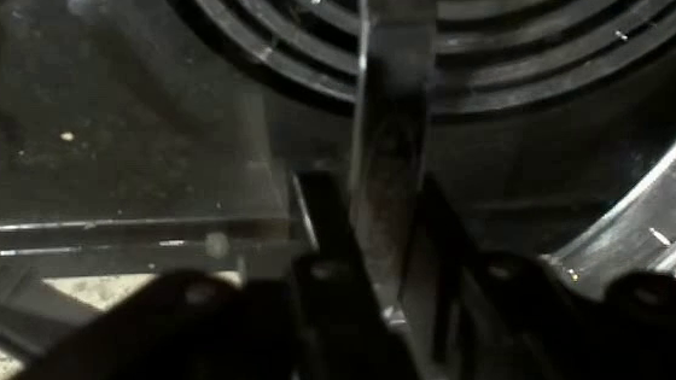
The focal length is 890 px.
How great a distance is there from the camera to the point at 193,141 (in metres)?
0.296

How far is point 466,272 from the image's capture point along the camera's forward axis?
134 mm

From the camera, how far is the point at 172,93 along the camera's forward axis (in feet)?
0.932

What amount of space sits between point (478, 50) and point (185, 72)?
94 millimetres

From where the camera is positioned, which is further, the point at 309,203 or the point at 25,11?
the point at 25,11

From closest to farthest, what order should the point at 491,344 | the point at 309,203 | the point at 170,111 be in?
1. the point at 491,344
2. the point at 309,203
3. the point at 170,111

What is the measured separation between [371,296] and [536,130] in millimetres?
204

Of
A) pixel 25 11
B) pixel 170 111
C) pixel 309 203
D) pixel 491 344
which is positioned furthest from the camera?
pixel 170 111

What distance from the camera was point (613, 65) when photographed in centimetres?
30.0

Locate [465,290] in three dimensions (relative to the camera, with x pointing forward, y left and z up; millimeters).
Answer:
(131, -17, -14)

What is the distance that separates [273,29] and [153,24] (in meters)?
0.037

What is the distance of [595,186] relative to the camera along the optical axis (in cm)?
33.0

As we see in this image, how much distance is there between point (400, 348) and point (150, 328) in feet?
0.102

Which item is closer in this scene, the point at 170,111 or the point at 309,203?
the point at 309,203

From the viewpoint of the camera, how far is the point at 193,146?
297 millimetres

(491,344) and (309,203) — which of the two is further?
(309,203)

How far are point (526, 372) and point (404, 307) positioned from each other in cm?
5.5

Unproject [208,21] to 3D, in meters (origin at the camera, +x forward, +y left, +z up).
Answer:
(0.269, 0.040, 0.052)

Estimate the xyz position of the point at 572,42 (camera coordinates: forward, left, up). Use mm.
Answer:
(291, -73, 47)

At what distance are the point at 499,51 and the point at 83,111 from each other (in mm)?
136

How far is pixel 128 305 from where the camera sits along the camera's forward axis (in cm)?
11.6

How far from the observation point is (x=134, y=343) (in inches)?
4.24

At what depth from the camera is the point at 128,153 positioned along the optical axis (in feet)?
0.968
